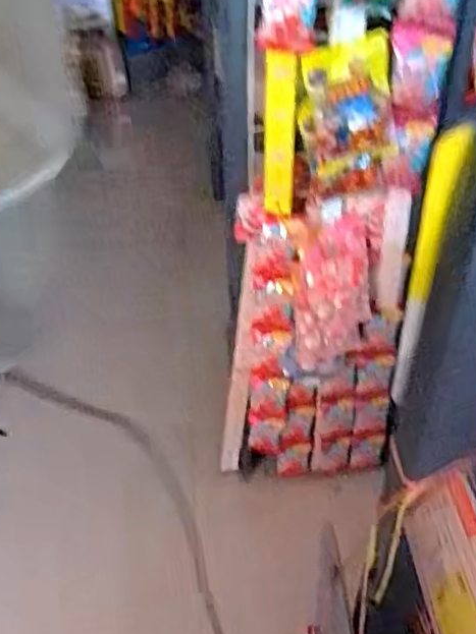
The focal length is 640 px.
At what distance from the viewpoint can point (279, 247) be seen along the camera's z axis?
134.5 centimetres

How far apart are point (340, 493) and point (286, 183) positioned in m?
0.824

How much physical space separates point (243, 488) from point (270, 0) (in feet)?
3.905

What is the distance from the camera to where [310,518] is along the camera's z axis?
165.2cm

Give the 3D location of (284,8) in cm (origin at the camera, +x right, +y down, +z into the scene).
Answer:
(8.2, -47.0, 111.0)

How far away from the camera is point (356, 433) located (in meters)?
1.673

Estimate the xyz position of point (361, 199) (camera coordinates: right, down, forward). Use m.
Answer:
(0.256, -0.222, 1.337)

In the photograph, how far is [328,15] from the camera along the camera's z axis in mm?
1154

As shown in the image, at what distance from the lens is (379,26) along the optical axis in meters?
1.200

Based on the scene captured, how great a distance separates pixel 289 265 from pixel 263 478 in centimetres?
69.7

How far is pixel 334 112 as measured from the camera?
1.193 metres

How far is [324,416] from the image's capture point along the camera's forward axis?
64.45 inches

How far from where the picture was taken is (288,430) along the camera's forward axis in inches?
66.08

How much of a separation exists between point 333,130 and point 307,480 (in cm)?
93.0

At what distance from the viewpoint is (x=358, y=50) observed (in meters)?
1.148

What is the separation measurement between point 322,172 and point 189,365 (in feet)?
2.747

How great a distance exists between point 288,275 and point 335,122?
0.324 meters

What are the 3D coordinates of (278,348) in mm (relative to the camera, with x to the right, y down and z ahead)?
(101, 87, 1495)
